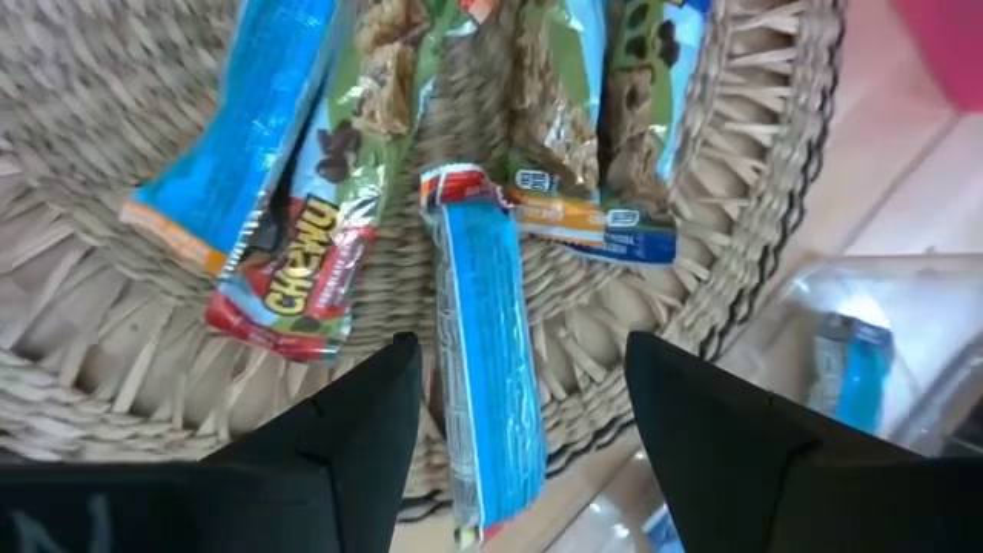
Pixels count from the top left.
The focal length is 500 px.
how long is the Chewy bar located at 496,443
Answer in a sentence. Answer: It comes to about 11.9 centimeters.
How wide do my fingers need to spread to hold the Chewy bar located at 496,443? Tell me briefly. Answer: Roughly 2.9 centimeters.
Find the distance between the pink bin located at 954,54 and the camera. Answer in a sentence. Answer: It's about 22.3 centimeters away.
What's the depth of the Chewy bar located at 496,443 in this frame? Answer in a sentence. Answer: It's 16.3 centimeters away.
